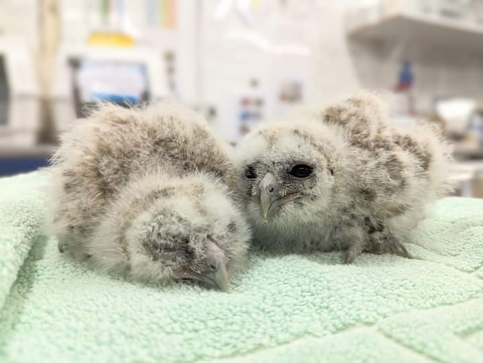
the sleeping owlet at <148, 195> z distance from camera: 352 mm
the owl chick at <340, 180> depth from viewpoint: 421 mm
object width the sleeping owlet at <148, 195>: 100 mm
the owl chick at <340, 180> breadth: 102 mm
